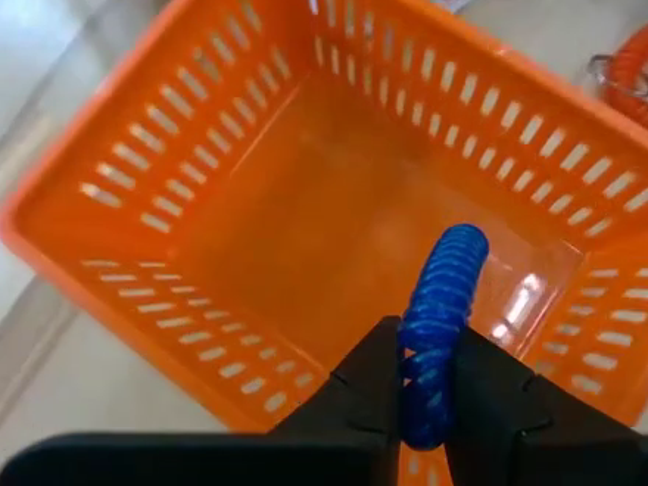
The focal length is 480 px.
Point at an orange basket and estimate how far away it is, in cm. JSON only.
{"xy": [314, 124], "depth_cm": 17.4}
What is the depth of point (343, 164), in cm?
17.1
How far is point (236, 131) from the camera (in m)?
0.16
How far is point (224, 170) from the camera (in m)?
0.17
